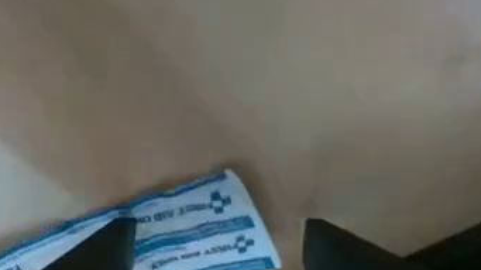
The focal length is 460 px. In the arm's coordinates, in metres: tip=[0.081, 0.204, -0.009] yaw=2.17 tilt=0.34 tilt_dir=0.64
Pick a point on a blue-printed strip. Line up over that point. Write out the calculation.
Blue-printed strip: at (175, 233)
Spot straight below the gripper: (220, 235)
Offset right in the image ≈ -0.010 m
Offset up in the image ≈ 0.006 m
Image right, in the arm's axes = (cos(yaw), sin(yaw)) = (cos(2.17), sin(2.17)) = (-0.564, 0.826)
Image up, in the arm's axes = (-sin(yaw), cos(yaw)) = (-0.826, -0.564)
Move = offset right × image right + offset up × image up = -0.010 × (-0.564, 0.826) + 0.006 × (-0.826, -0.564) = (0.001, -0.012) m
Target = tip + move = (0.081, 0.204) + (0.001, -0.012) = (0.082, 0.192) m
Distance to move = √(0.001² + (-0.012)²) = 0.012 m
Lined up before the move (within 0.02 m)? 0.012 < 0.02, so yes
